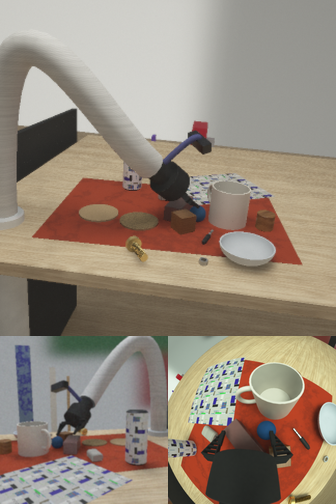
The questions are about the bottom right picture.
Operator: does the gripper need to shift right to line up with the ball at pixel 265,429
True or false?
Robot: true
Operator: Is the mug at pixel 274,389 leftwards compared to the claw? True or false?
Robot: false
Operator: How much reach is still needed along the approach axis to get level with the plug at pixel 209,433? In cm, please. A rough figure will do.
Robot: 3 cm from the fingertips.
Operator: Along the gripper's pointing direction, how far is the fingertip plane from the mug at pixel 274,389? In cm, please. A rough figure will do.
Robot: 11 cm or so.
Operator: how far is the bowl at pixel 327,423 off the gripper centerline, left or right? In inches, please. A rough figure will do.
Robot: That's 8 in to the right.
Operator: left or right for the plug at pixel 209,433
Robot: Left, no doubt.
